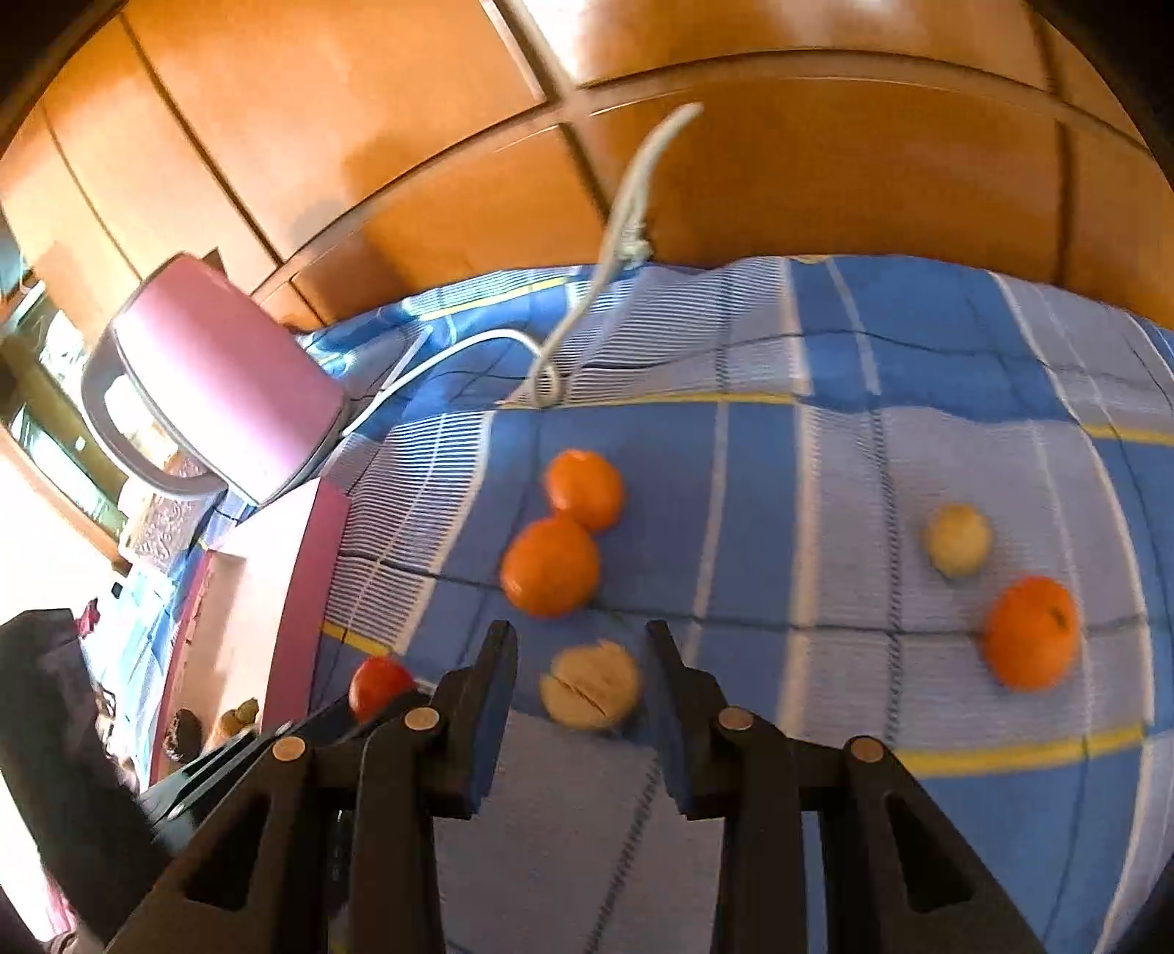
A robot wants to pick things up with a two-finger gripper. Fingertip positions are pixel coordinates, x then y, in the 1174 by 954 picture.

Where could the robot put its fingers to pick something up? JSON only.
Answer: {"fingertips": [[523, 501], [649, 542]]}

